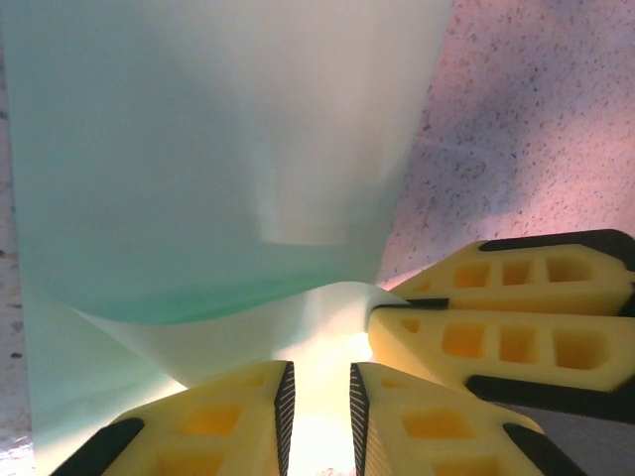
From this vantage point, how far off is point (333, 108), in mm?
Around 96 millimetres.

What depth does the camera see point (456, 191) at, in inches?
Around 5.7 inches.

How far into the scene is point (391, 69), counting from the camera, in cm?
Around 10.3 centimetres.

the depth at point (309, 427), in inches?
Around 5.5 inches.

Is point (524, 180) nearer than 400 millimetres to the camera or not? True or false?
True.

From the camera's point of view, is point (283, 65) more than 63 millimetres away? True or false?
True.

